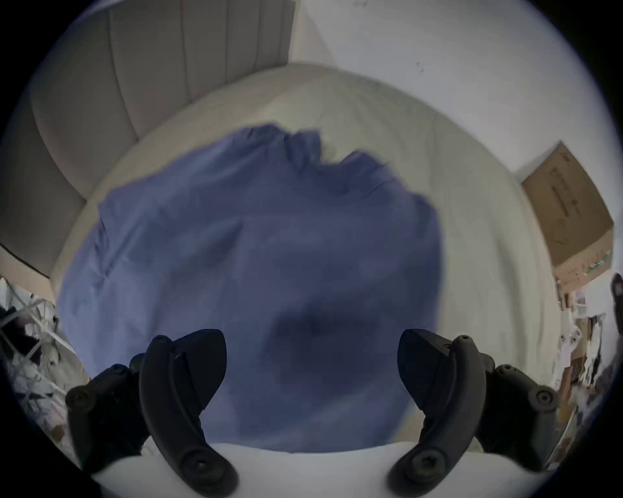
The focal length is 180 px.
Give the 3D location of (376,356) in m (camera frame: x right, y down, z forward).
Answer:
(0.054, 0.088, 0.130)

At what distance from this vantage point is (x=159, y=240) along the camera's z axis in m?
0.145

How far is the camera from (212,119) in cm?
23.9

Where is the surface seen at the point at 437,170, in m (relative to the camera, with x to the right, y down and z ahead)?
(0.234, -0.149, 0.272)

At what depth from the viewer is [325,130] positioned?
0.255 metres

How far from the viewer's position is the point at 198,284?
13.7 centimetres

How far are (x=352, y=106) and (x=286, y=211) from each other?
343 millimetres

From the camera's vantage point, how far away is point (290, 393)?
0.112 meters

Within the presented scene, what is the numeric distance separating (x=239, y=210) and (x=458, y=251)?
272 mm

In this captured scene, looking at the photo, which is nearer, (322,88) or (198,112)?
(198,112)

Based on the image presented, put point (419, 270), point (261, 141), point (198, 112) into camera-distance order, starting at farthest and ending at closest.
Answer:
point (198, 112)
point (261, 141)
point (419, 270)

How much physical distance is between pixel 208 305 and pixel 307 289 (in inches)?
3.25

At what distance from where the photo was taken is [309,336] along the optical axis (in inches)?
5.21

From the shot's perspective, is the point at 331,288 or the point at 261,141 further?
the point at 261,141

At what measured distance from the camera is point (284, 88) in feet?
1.087

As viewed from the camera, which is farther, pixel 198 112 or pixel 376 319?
pixel 198 112

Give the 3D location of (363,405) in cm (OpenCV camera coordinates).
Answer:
(4.2, 12.6, 11.1)

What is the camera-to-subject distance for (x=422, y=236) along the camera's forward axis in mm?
182

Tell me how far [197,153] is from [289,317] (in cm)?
23.5

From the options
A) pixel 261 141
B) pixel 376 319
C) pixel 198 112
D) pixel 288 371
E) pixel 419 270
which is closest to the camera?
pixel 288 371

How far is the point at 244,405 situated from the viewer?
10.3 cm

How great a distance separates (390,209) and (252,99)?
0.356 m

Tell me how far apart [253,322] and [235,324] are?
0.58 inches
